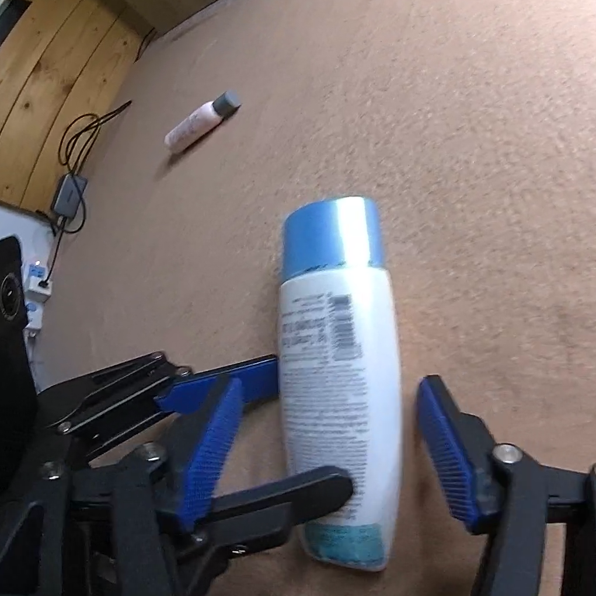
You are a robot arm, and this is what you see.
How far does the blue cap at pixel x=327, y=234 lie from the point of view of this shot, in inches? Approx. 4.8 inches
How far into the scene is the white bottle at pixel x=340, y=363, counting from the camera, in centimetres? Approx. 11.1 centimetres
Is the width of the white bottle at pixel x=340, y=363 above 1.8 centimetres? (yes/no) Yes
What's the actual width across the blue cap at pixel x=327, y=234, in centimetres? Approx. 3.6 centimetres
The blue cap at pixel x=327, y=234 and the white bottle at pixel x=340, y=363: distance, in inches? Approx. 1.7 inches
